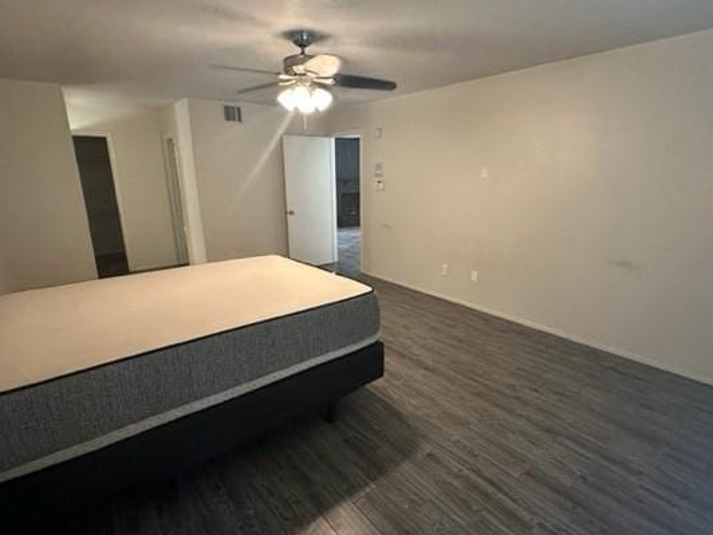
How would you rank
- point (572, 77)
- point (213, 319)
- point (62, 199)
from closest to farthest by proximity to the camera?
point (213, 319)
point (572, 77)
point (62, 199)

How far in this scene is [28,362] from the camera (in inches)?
60.3

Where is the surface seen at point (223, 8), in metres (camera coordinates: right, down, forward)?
(-0.73, -1.42, 2.05)

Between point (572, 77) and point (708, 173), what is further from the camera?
point (572, 77)

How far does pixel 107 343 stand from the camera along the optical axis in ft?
5.52

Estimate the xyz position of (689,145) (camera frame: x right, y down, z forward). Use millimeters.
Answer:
(2342, -856, 2550)

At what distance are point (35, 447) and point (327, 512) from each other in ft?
3.92

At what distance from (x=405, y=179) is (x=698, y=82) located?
2.86 m

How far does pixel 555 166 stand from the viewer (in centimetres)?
329

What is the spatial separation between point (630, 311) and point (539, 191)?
1285mm

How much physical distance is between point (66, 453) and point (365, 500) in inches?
49.9

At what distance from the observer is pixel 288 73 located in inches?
98.0

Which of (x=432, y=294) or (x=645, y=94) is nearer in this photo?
(x=645, y=94)

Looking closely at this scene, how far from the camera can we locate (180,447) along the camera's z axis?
167 centimetres

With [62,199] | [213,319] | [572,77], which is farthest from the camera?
[62,199]

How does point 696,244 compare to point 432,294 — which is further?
point 432,294

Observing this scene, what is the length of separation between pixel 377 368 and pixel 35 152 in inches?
159

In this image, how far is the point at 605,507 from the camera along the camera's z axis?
1.70 metres

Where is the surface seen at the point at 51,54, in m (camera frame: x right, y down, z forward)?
(-2.29, -1.60, 2.83)

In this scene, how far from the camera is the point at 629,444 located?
6.86ft

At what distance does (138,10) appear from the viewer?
2.06 metres

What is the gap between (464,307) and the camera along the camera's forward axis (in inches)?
169

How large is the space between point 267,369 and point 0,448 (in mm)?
983
